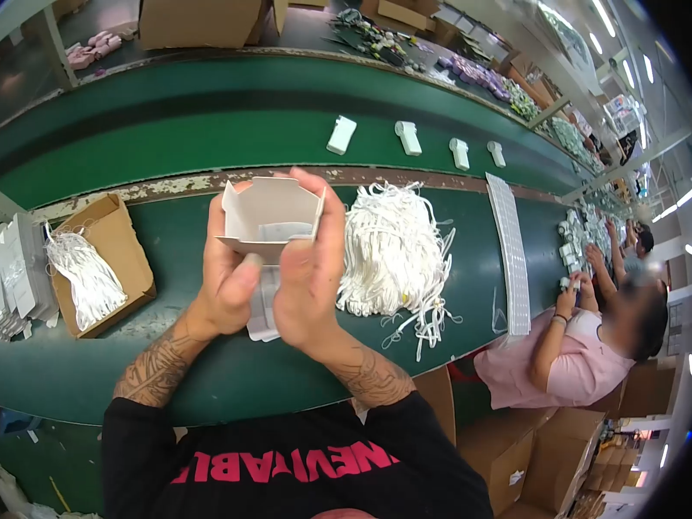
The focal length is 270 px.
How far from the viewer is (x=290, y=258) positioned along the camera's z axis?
0.520ft

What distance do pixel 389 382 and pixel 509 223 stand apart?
25.03 inches

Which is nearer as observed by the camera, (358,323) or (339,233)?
(339,233)

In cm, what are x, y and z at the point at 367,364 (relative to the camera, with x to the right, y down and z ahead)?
(2.6, 11.8, 28.6)

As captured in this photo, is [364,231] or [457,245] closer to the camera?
[364,231]

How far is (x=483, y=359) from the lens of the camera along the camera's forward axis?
0.921 m

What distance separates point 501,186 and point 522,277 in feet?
0.958

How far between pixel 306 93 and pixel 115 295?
75.0 centimetres

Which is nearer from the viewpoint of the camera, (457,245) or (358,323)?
(358,323)

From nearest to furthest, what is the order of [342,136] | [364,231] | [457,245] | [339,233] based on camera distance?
[339,233] < [364,231] < [342,136] < [457,245]

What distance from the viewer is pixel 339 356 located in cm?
24.6

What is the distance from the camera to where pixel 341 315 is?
0.454m

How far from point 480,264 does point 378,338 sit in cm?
34.4

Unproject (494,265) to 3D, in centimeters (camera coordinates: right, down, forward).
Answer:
(40.3, 1.5, 64.2)

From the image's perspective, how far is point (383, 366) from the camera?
31.5 centimetres

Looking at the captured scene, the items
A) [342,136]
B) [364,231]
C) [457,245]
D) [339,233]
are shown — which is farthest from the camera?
[457,245]

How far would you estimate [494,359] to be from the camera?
87.1 centimetres

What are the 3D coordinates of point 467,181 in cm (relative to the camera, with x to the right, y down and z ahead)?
(35.1, -22.1, 68.1)

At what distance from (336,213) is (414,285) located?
30.2 cm

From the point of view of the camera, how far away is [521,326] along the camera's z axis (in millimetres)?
619

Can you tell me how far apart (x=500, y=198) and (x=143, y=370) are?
906 mm

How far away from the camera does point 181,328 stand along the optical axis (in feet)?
0.749

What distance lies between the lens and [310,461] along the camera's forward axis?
0.230 metres
